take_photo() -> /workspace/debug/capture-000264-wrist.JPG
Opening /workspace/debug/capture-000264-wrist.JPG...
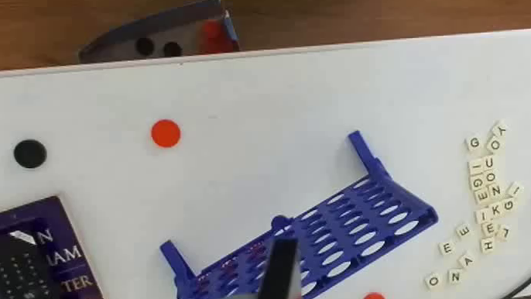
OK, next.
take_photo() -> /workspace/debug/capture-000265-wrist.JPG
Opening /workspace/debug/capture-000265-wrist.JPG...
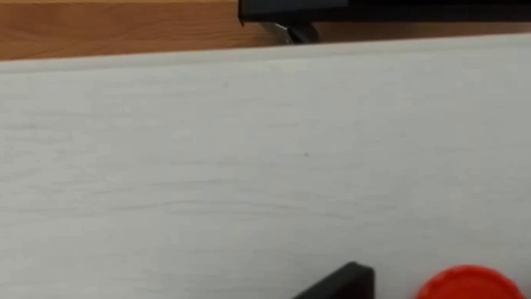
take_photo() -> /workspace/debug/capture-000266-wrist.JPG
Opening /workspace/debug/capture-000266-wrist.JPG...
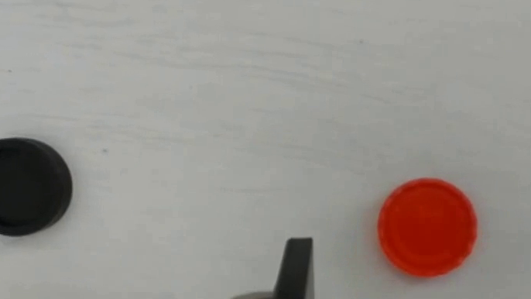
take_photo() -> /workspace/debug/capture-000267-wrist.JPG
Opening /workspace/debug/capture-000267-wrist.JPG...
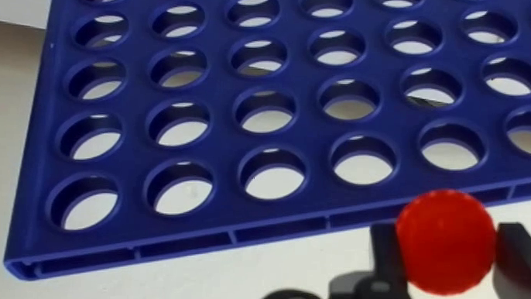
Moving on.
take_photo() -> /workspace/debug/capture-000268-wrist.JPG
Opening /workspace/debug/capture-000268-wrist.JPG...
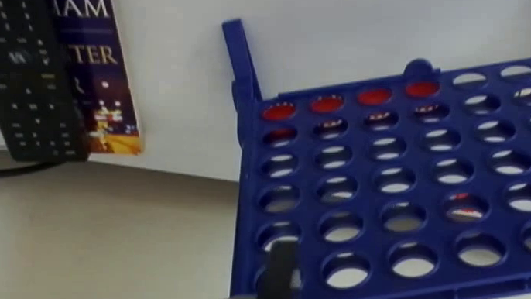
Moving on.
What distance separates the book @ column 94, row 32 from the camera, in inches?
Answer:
16.8
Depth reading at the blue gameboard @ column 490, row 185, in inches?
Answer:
12.4
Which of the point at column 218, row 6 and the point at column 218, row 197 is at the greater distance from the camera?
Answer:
point at column 218, row 197
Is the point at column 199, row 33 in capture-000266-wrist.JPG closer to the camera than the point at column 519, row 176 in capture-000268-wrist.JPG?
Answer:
yes
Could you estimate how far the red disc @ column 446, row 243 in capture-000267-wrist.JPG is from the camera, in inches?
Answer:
6.1
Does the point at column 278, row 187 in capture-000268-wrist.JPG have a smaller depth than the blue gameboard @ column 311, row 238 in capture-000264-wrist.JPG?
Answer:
yes
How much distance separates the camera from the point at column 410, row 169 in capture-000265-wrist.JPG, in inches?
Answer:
6.0
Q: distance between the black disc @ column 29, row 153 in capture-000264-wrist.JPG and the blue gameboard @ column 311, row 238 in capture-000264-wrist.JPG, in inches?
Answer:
13.2
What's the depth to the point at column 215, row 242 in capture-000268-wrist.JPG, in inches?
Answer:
21.3
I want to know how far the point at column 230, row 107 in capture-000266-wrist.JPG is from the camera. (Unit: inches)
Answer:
7.5
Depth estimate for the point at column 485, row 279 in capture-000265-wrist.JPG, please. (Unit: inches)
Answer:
5.5
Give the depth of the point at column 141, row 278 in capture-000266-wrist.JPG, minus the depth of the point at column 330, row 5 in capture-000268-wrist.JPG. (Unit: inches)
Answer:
-9.5
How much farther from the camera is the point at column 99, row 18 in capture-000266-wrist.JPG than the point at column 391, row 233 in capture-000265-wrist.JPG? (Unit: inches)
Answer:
1.9
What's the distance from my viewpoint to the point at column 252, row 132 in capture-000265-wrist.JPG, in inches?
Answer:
6.3
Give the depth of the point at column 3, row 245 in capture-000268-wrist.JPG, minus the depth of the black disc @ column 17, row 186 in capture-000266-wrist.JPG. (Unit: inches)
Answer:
12.4
